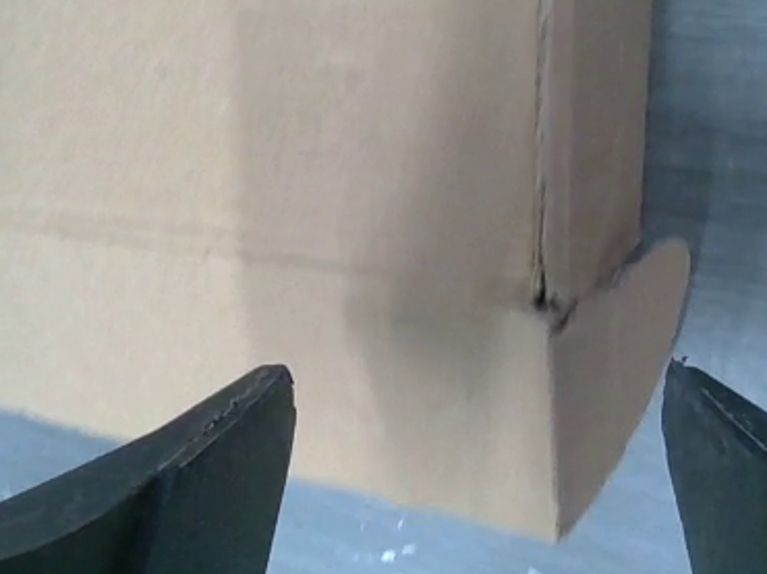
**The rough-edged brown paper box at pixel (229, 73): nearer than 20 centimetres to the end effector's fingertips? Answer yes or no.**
yes

